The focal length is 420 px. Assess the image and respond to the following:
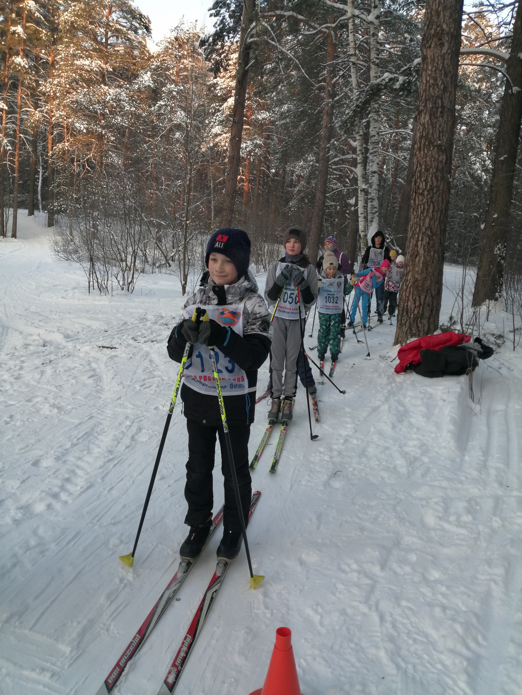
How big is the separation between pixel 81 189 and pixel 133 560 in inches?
700

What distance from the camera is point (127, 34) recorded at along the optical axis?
24812mm

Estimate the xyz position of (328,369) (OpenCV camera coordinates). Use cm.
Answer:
(106, 34, 656)

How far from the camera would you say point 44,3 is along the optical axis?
25.8 meters

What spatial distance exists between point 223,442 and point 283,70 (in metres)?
11.6

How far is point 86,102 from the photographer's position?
2348 centimetres

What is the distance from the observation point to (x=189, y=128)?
477 inches

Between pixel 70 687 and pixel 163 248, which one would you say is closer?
pixel 70 687

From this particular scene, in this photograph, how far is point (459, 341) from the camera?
5363 mm

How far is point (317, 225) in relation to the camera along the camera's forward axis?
14.5m

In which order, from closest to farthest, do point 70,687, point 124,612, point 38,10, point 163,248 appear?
point 70,687 < point 124,612 < point 163,248 < point 38,10

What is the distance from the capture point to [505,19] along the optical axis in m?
9.28

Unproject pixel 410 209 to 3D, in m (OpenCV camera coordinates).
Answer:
(2.17, -2.01, 6.07)

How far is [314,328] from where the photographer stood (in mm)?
9516

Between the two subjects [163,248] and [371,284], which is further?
[163,248]

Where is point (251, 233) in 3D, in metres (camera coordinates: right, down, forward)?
(-0.47, -5.58, 20.42)

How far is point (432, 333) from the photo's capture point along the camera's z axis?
6.27 meters

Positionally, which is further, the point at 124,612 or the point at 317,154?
the point at 317,154

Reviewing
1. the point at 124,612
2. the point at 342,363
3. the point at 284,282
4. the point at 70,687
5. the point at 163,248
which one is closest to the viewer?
the point at 70,687

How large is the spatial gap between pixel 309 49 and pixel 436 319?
457 inches

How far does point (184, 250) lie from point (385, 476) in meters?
10.9

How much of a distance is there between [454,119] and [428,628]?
620 centimetres

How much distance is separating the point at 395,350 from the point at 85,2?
1079 inches
